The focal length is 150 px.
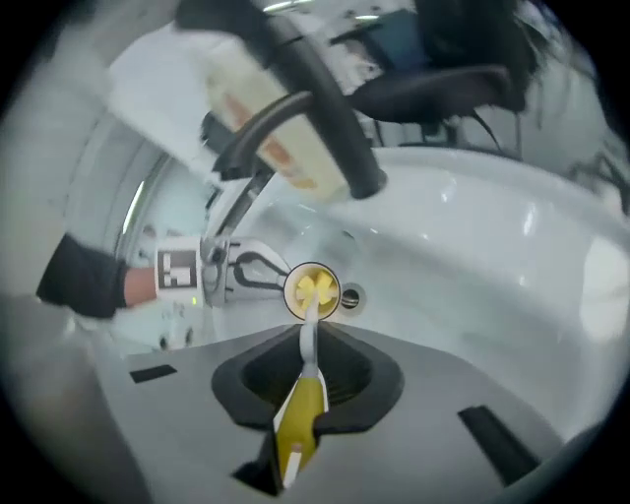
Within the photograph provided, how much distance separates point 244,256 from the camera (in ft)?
0.722

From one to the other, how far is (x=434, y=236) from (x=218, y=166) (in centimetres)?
16.5

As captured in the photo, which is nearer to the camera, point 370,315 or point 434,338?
point 434,338

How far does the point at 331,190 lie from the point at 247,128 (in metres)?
0.133

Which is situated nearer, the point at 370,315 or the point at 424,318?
the point at 424,318

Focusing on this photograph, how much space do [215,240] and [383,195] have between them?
0.221 metres

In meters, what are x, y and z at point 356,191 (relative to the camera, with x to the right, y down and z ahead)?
(0.049, -0.065, 0.155)

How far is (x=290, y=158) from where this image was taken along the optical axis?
0.155 metres

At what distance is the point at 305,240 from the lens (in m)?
0.359

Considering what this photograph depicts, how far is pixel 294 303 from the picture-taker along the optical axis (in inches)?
7.80

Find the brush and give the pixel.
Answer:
(301, 418)

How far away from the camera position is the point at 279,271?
0.227m

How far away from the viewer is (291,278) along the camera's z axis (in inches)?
7.88

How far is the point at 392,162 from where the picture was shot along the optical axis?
14.9cm

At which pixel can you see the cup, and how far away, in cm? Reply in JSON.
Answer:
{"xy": [313, 290], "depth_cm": 19.8}

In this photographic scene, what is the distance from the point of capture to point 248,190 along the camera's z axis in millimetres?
892

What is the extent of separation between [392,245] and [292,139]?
0.145 metres

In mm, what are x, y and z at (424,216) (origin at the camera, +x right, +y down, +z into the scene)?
(97, -29, 109)

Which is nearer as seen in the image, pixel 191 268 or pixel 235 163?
pixel 235 163
